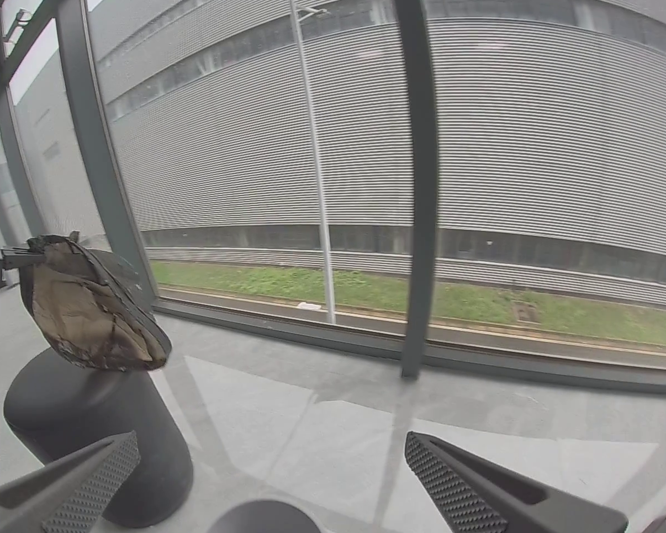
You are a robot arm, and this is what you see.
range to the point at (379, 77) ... 0.771m
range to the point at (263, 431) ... 0.781m
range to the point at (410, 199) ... 0.905m
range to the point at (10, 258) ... 0.252m
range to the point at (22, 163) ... 1.430m
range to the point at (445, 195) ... 0.842m
